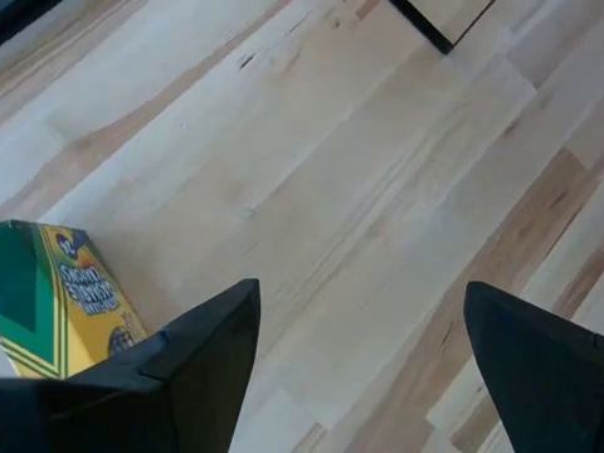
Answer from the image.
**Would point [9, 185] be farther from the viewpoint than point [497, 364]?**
yes

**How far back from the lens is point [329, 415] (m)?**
approx. 0.263 meters

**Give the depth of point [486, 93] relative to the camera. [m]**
approx. 0.309 meters

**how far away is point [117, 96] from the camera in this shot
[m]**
approx. 0.276 meters

